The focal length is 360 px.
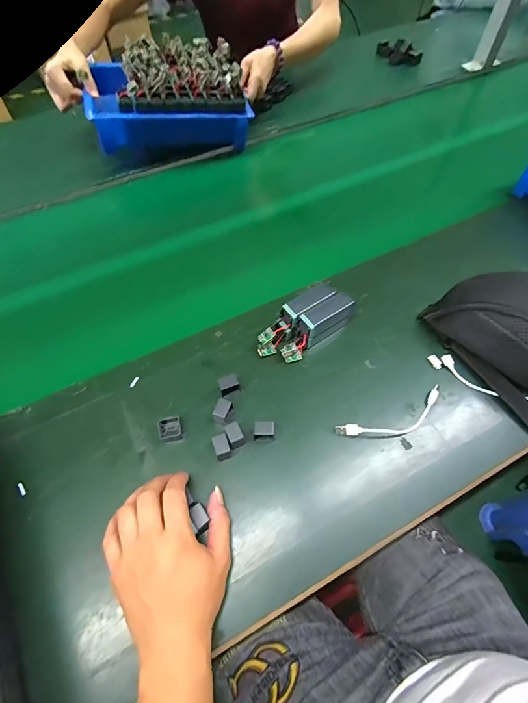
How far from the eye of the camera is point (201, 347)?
19.24 inches

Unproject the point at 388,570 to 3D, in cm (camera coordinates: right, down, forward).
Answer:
(18.4, 32.4, 54.0)

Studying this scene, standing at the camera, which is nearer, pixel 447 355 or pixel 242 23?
pixel 447 355

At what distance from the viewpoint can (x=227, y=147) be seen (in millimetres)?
769

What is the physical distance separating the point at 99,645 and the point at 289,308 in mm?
399

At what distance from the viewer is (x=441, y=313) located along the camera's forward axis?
0.491 m

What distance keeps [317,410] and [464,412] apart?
7.19 inches

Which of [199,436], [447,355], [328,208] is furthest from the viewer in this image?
[328,208]

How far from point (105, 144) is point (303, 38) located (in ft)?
1.848

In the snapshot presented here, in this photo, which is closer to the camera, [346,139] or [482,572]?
[482,572]

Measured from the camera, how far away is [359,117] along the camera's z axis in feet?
3.110

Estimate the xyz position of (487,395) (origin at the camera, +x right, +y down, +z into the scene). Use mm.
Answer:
(285, 56, 466)

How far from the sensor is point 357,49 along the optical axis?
94.9 cm

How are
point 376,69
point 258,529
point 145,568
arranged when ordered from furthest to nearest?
point 376,69, point 258,529, point 145,568

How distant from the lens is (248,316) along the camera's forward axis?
526 millimetres

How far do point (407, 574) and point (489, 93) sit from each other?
3.655ft

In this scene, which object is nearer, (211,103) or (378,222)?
(211,103)

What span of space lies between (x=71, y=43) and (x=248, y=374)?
704 mm

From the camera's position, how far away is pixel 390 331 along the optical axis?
517mm

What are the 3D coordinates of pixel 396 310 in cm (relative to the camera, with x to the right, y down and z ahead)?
(19.6, -6.1, 54.1)

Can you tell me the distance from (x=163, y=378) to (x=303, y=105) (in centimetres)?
82.6

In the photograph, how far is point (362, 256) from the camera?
2.993ft

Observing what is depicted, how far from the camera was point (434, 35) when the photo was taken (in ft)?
3.532
